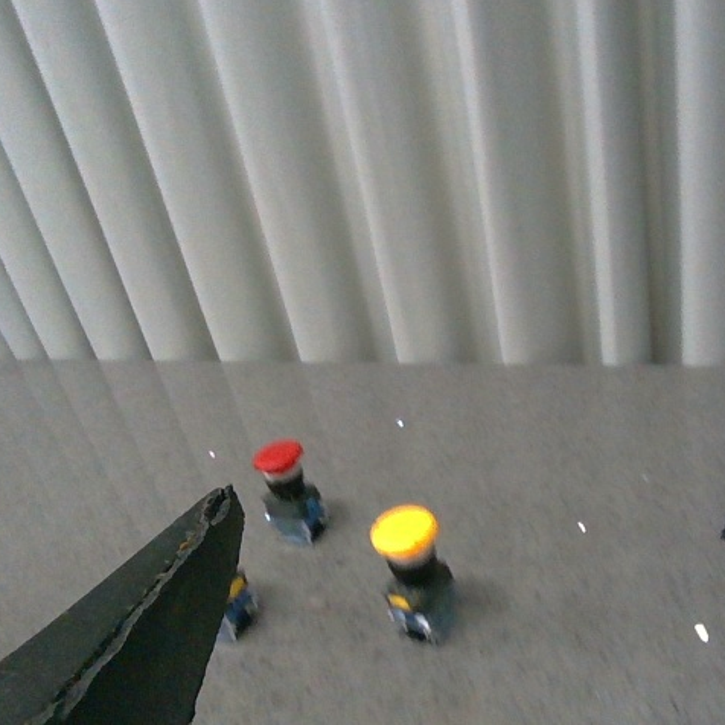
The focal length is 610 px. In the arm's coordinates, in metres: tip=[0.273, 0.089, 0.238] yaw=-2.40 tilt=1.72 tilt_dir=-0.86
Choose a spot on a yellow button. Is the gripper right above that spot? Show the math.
Yellow button: pixel (415, 570)
Spot straight below the gripper: below the image
Error right in the image ≈ -0.046 m
Error up in the image ≈ 0.190 m
Image right, in the arm's axes = (cos(yaw), sin(yaw)) = (cos(-2.40), sin(-2.40)) = (-0.737, -0.675)
Image up, in the arm's axes = (-sin(yaw), cos(yaw)) = (0.675, -0.737)
Move = error right · image right + error up · image up = -0.046 · (-0.737, -0.675) + 0.190 · (0.675, -0.737) = (0.162, -0.109) m
Goal = tip + move = (0.273, 0.089) + (0.162, -0.109) = (0.435, -0.020) m
Distance to move = √(0.162² + (-0.109)²) = 0.195 m
Lined up (within 0.02 m)? 0.195 ≥ 0.02, so no
